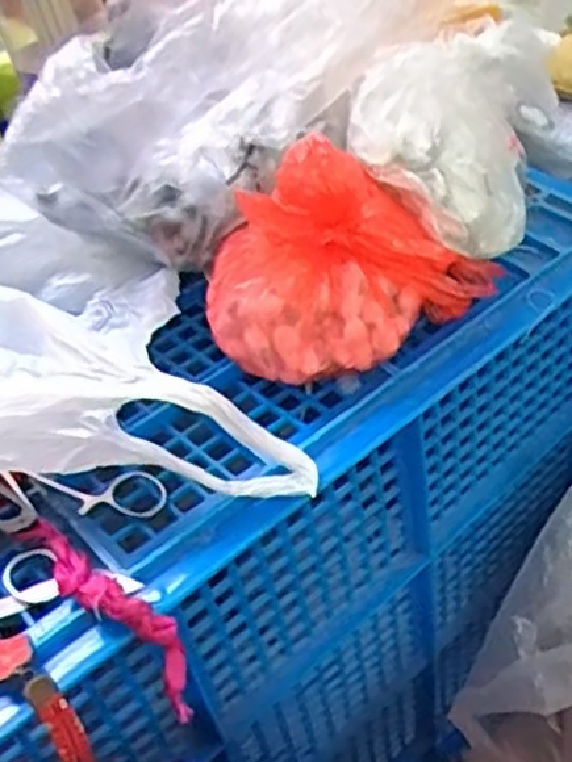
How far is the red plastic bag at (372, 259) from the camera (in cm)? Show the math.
Opposite edges: (291, 144), (489, 295)
Physical size ≈ 14.5 cm
Size in the image = √((489 − 291)² + (295 − 144)²) = 249 px
Focal length ≈ 860 px
Distance from the camera = focal length × physical size / size in the image = 860 × 14.5 / 249 = 50.1 cm
